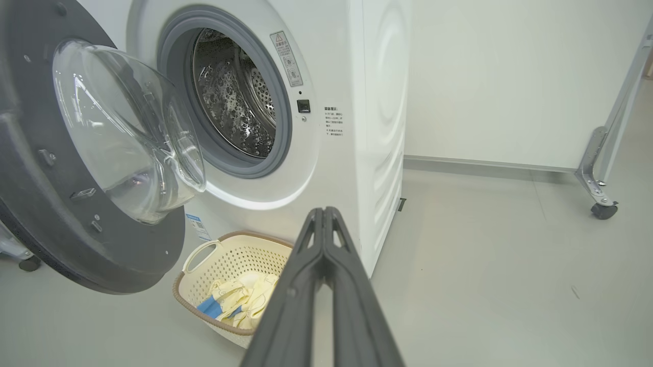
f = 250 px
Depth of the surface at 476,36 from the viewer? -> approximately 77.0cm
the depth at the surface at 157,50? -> approximately 48.8cm
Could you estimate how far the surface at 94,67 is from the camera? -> approximately 33.0cm
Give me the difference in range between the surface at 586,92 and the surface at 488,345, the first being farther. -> approximately 23.5cm
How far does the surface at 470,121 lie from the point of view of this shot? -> approximately 90.5cm
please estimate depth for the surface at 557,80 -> approximately 74.7cm
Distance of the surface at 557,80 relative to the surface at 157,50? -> approximately 106.6cm
